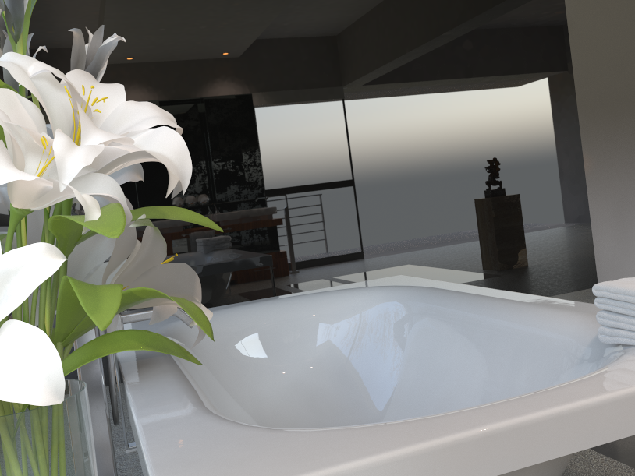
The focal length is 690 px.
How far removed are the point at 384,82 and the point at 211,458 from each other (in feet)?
11.9

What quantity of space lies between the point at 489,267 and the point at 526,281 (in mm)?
323

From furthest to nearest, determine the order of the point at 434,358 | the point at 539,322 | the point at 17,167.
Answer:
1. the point at 434,358
2. the point at 539,322
3. the point at 17,167

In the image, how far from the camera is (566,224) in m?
4.96

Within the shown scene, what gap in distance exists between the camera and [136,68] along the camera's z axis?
3978mm

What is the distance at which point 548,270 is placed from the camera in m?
4.92

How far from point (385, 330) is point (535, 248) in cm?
245

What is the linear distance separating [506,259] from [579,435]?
12.1 ft

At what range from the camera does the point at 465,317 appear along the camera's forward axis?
237 centimetres

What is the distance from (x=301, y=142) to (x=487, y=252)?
151 cm

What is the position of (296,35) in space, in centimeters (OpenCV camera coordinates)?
(-13, -127, 428)

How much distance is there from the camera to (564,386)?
4.29 feet

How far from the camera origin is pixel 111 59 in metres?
3.93

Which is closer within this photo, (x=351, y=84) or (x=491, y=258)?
(x=351, y=84)

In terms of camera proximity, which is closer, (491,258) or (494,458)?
(494,458)

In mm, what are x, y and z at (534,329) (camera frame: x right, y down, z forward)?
(629, 266, 2008)

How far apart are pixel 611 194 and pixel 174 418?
14.7 feet

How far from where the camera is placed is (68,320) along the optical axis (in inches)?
30.1

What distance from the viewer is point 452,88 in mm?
4647

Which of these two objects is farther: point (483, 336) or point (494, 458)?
point (483, 336)

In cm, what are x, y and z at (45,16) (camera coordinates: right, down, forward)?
(-151, -123, 382)

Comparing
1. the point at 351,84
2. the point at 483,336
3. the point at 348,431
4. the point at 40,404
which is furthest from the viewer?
the point at 351,84

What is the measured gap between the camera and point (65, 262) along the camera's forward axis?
2.54 feet
